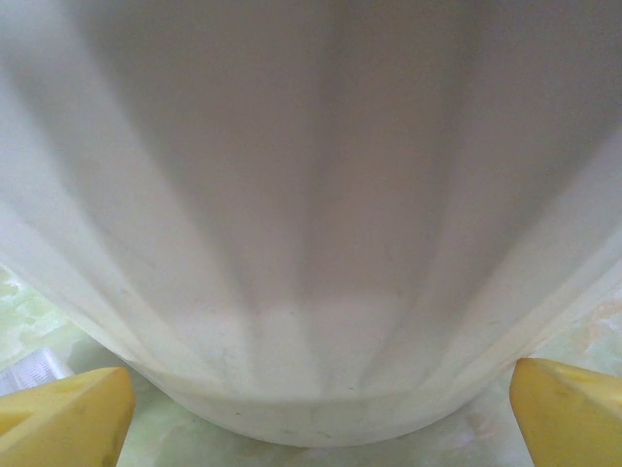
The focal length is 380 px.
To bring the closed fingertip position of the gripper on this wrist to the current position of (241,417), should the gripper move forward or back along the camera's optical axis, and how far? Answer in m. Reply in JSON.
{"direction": "forward", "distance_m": 0.019}

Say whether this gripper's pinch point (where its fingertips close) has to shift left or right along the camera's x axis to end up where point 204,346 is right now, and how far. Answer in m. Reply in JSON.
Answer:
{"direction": "left", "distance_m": 0.024}

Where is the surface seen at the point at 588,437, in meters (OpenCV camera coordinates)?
(0.050, 0.037, 0.068)

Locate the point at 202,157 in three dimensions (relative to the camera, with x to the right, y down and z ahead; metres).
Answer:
(-0.013, -0.009, 0.043)

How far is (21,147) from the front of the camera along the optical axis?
4.5cm

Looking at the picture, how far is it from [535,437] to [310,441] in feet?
0.230

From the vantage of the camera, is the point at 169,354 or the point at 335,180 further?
the point at 169,354

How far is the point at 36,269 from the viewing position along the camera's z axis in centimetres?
6.9

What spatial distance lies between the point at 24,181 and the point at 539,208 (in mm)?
68

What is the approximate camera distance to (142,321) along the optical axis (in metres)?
0.074

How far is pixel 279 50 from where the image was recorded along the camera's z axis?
1.36 inches

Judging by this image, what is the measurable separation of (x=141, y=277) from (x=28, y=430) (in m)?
0.034

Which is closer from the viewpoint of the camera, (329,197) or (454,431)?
(329,197)

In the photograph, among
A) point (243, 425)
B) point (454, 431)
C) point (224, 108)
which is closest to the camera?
point (224, 108)

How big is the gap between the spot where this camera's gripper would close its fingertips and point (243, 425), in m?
0.043

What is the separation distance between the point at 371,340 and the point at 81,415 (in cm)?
6.1

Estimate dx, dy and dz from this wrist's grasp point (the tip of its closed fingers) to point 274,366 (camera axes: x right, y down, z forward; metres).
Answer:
(-0.010, -0.008, -0.012)

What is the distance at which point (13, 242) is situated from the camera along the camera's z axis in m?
0.063

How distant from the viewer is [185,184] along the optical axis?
46 millimetres

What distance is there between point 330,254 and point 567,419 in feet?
0.204

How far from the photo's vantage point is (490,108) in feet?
0.127

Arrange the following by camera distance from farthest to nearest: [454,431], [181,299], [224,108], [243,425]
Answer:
[454,431] → [243,425] → [181,299] → [224,108]

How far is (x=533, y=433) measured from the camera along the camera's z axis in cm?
8.5

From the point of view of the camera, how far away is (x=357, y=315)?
2.52 inches

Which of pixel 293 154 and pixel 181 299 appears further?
pixel 181 299

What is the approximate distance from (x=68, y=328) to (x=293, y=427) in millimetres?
123

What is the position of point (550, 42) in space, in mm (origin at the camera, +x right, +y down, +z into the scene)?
(22, -18, 35)
